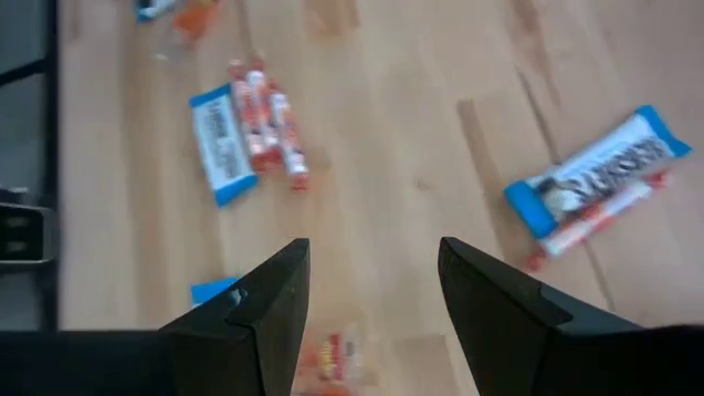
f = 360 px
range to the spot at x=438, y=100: 23.6 cm
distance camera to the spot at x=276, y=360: 7.0 cm
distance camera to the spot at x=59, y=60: 32.5 cm
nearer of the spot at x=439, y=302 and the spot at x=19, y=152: the spot at x=439, y=302
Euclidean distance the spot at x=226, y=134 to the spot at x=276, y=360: 21.7 cm
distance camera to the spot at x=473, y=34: 24.0 cm
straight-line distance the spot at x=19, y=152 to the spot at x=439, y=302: 37.3 cm
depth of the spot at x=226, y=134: 25.8 cm
